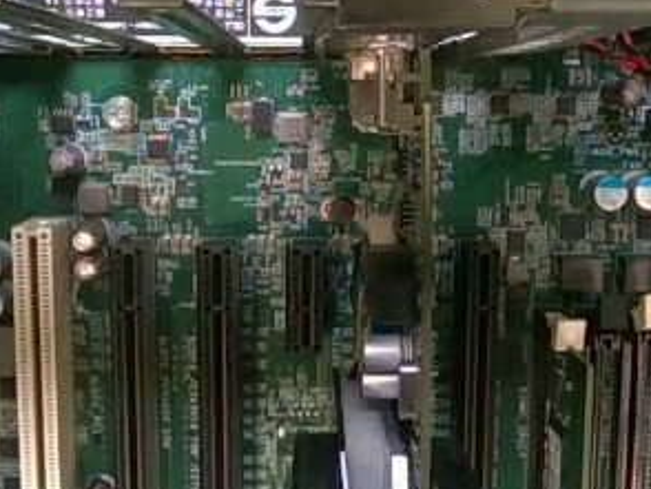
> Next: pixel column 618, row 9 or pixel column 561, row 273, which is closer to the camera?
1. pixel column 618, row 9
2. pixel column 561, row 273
1
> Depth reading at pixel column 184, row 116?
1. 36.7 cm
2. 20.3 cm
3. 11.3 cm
2
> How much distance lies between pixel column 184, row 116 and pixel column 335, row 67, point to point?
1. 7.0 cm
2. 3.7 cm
2
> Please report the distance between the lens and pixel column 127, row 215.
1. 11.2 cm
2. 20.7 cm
2
